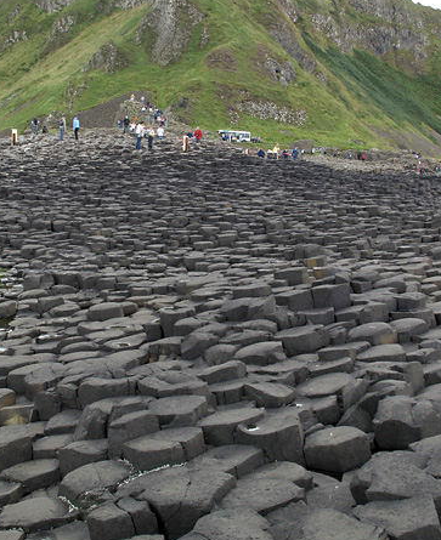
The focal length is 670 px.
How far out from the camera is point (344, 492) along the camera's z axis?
461 centimetres

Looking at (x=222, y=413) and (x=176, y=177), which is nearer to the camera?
(x=222, y=413)

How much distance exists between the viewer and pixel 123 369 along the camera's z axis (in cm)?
680

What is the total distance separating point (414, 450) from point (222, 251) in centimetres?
884

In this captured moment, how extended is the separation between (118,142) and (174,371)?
2885 centimetres

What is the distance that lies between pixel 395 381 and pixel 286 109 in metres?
51.6

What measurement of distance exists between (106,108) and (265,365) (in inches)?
1918

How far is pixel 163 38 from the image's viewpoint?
62.9 m

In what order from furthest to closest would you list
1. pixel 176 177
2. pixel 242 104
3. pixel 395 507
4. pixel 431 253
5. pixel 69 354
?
pixel 242 104, pixel 176 177, pixel 431 253, pixel 69 354, pixel 395 507

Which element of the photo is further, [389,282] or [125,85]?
[125,85]

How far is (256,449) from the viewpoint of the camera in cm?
509

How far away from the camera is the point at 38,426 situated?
621 cm

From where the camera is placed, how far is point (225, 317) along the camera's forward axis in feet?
27.4

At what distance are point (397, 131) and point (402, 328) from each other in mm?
72985

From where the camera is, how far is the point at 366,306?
8.17m

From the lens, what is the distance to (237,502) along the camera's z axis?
4.33 m

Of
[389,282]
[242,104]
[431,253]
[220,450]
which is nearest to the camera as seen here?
[220,450]

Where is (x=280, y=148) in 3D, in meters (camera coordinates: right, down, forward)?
(3.68, -7.53, 41.82)

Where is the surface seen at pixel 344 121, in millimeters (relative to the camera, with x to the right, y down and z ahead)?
(11135, -13326, 60895)

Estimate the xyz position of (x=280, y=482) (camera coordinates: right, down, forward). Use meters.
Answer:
(0.41, 1.46, 4.57)

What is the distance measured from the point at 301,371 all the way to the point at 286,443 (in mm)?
1491

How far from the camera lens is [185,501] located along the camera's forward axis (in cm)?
425

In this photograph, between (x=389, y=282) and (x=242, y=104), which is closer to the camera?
(x=389, y=282)
